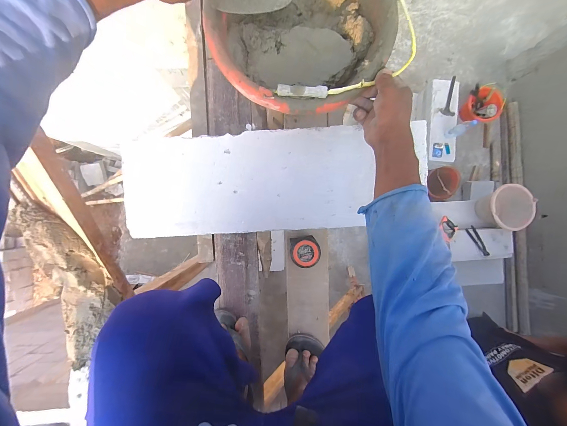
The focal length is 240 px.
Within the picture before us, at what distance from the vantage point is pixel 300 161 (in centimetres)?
46.2

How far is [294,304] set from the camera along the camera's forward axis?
58.7cm

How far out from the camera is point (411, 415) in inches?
8.18

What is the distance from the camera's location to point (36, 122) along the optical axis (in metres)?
0.173

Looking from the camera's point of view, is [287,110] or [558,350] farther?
[558,350]

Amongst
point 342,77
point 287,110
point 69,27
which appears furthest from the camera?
point 342,77

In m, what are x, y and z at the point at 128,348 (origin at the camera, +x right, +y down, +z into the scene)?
(-0.169, 0.148, 0.266)

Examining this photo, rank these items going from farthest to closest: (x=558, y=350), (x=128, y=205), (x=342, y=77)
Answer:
1. (x=558, y=350)
2. (x=128, y=205)
3. (x=342, y=77)

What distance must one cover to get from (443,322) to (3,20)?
1.274ft

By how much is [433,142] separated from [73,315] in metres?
1.830

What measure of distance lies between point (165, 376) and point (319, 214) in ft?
1.102

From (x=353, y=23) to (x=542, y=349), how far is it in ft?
5.109

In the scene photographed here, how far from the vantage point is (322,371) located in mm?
380

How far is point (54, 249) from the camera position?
420 mm

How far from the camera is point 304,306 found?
0.585 meters

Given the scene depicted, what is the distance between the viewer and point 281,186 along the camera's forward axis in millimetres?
472

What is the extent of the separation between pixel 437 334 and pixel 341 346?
188mm

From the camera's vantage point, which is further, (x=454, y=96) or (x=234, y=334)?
(x=454, y=96)

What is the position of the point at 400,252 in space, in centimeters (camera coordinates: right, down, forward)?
(13.8, 4.7, 28.8)

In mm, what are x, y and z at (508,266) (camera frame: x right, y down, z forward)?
(1849, 440, 1999)

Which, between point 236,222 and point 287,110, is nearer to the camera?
point 287,110

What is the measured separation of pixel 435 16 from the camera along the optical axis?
1.727 metres

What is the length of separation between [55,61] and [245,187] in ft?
1.061
